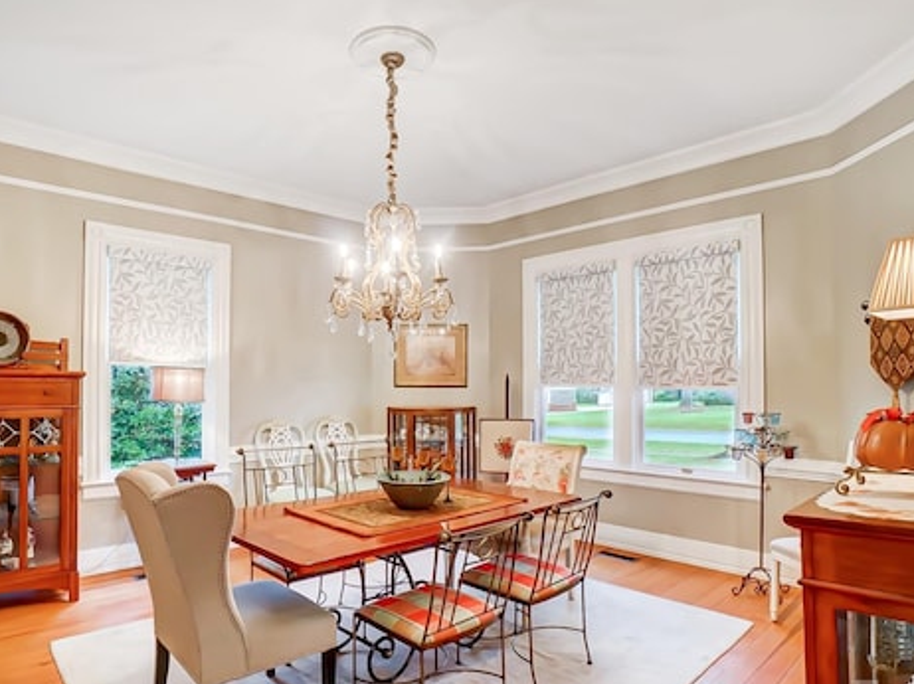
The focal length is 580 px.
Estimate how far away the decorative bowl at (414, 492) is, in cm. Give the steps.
Edge pixels: (379, 484), (449, 480)
True span ~ 34.7 cm
Apparent span = sqrt((449 - 379)**2 + (484 - 480)**2) = 70 px
Depth = focal length * true span / apparent span = 580 * 34.7 / 70 = 287.5 cm
